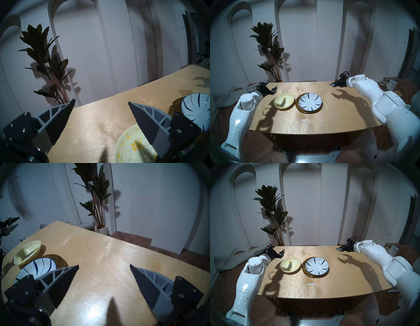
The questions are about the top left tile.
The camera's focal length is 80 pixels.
Prompt: Between the point at 121,47 and the yellow plate at 130,145, what's closest to the camera?
Response: yellow plate at 130,145

Prompt: For the point at 53,87 and the point at 82,32, whose distance to the camera is larger?
Response: point at 82,32

Prompt: What's farther from the viewpoint: the point at 141,100 or the point at 85,65?
Response: point at 85,65

Prompt: Say which is nearer to the lens: the point at 79,109 or the point at 142,138.
Response: point at 142,138

Prompt: How far does the point at 142,138 sit from the yellow plate at 130,145, in mm? No need to be exact. Leave out the unit.
Response: 41

